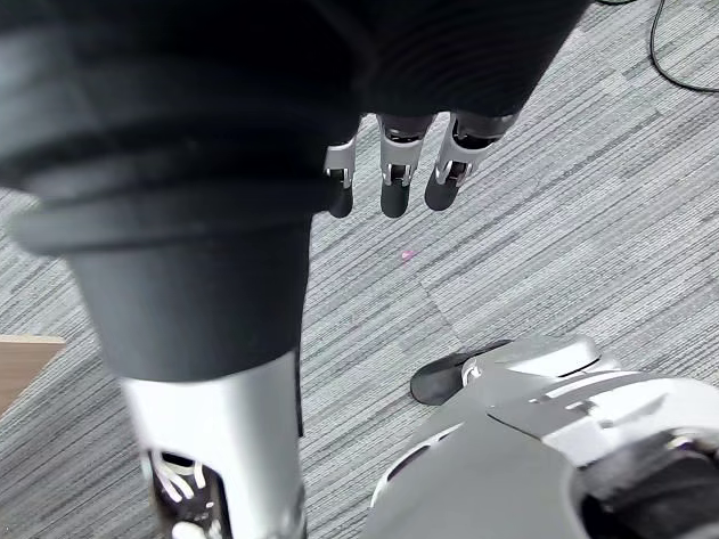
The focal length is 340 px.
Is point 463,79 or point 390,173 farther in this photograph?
point 390,173

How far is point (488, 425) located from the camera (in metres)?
0.18

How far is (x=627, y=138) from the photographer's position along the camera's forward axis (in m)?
0.63

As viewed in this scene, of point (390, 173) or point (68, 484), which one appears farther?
point (68, 484)

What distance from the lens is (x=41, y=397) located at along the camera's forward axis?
2.422 ft

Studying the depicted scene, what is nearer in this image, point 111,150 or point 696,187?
point 111,150

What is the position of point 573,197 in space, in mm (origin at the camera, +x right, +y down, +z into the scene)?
(376, -126, 619)

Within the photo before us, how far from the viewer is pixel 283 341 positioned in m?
0.06

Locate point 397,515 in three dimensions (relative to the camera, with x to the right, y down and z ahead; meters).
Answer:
(0.015, 0.100, 0.135)

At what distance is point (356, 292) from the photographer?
658 mm

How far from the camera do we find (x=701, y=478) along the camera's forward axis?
0.337ft

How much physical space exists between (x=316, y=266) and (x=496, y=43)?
2.065 feet

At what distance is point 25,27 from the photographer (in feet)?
0.11

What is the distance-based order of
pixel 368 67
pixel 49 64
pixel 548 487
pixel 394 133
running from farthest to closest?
1. pixel 394 133
2. pixel 548 487
3. pixel 368 67
4. pixel 49 64

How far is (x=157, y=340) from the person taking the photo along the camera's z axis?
4.9 centimetres

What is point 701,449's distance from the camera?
0.361ft

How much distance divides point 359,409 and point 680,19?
36.21 inches

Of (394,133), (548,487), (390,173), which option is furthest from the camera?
(390,173)

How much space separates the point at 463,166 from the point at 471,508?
0.459ft

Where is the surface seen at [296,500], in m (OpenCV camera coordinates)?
(-0.012, 0.045, 0.064)

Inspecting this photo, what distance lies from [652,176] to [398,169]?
0.66 m

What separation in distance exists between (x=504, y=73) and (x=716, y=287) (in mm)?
731

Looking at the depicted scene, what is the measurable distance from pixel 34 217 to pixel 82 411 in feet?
3.05
